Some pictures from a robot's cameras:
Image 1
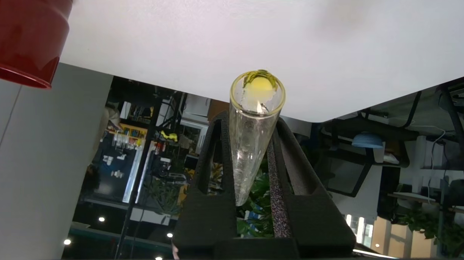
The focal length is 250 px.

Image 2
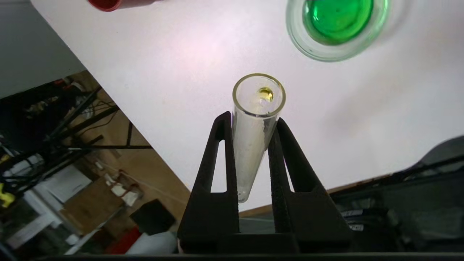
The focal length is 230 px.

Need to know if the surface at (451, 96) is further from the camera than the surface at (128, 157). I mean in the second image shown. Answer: no
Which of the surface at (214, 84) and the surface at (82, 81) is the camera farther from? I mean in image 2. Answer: the surface at (82, 81)
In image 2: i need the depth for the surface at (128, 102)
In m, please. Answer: 0.476 meters
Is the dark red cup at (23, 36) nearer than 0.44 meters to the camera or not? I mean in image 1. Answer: yes
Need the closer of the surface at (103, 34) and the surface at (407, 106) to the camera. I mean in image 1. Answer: the surface at (103, 34)
